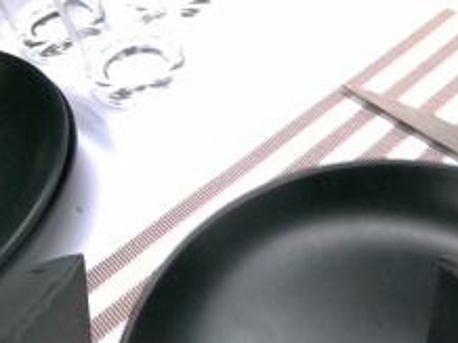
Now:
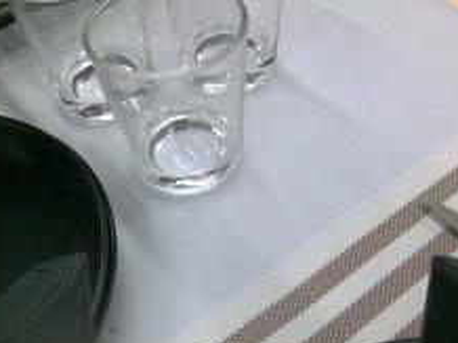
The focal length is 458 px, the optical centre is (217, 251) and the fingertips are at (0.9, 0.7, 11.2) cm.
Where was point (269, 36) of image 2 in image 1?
out of view
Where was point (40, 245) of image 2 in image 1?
[10, 145]
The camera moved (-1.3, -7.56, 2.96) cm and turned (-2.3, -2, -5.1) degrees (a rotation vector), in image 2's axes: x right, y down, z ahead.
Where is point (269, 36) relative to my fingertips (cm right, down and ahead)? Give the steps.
Match in image 1: out of view, so can't triangulate
Depth: about 28.1 cm
Right of the camera = (x - centre x) * depth / focal length = (269 - 217) * 28.1 / 458 = 3.2 cm
Down from the camera = (y - centre y) * depth / focal length = (36 - 251) * 28.1 / 458 = -13.2 cm
Offset = (right, down, depth) - fingertips = (3.2, -13.2, 28.1) - (0.9, 0.7, 11.2) = (2.3, -13.9, 16.9) cm
Between the fingers? no
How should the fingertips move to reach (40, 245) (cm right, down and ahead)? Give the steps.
Match in image 1: (10, 145)
Lens distortion: small
Corrected for the turn = (10, 145) rotated by (2.3, 2, 5.1) degrees = (38, 110)
Shift in y = 110 - 245 = -135 px
Pixels from centre = 110 - 251 = -141 px
Depth = (focal length * move down - pixels from centre * move ahead) / shift = (458 * (-7.56) - (-141) * 2.96) / (-135) = (-3462.48 - (-417.36)) / (-135) = -3045.12 / (-135) = 22.6 cm
Right of the camera = (x - centre x) * depth / focal length = (40 - 217) * 22.6 / 458 = -8.7 cm
Down from the camera = (y - centre y) * depth / focal length = (245 - 251) * 22.6 / 458 = -0.3 cm
Offset = (right, down, depth) - fingertips = (-8.7, -0.3, 22.6) - (0.9, 0.7, 11.2) = (-9.6, -1.0, 11.4) cm
Between the fingers? no
